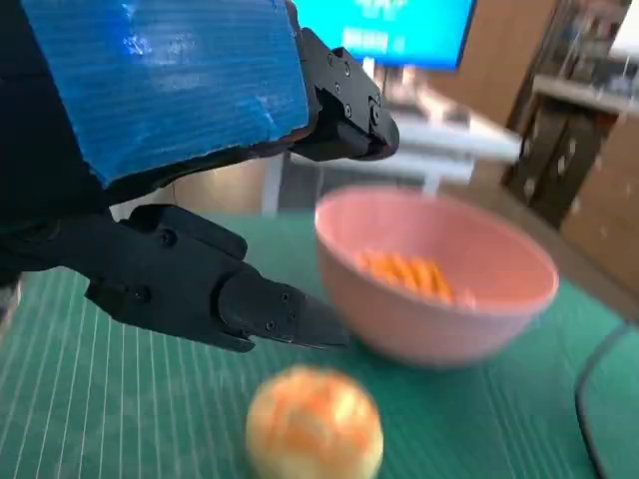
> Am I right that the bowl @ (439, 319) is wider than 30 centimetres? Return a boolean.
false
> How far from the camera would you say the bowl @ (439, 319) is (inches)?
About 9.6 inches.
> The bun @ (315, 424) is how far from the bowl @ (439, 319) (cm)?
Best guess: 10.1 centimetres.
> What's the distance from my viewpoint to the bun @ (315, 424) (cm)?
Its depth is about 19.5 centimetres.
